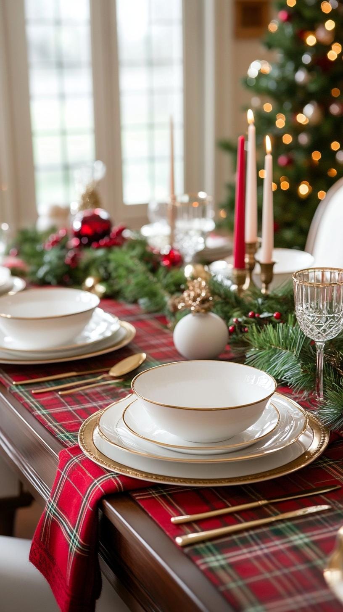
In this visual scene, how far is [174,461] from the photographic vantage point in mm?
690

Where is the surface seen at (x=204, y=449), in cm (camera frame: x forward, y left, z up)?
(69, -3, -15)

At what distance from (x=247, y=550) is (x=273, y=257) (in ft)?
3.03

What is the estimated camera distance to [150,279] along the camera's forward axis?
57.1 inches

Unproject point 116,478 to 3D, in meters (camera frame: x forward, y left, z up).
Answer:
(0.70, 0.06, -0.18)

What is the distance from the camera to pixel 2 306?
1183 millimetres

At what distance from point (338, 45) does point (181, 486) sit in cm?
303

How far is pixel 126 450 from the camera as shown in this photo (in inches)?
27.7

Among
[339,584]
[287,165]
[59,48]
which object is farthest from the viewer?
[59,48]

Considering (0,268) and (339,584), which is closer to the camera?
(339,584)

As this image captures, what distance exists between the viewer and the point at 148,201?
4.58m

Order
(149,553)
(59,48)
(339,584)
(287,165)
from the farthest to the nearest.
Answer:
(59,48) → (287,165) → (149,553) → (339,584)

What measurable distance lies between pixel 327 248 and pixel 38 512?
111 cm

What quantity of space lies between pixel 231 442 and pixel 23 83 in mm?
3690

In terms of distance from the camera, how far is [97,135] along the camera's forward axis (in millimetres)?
4242

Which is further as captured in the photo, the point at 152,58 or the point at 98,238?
the point at 152,58

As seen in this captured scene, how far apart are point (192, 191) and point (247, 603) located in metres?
4.29

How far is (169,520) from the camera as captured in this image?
2.08 feet

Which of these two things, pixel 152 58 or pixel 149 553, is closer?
pixel 149 553

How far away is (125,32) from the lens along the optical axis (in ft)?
13.7

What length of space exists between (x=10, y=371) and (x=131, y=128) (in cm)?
352

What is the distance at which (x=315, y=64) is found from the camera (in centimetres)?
328

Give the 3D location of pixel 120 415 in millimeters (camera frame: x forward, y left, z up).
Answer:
(804, 61, -131)
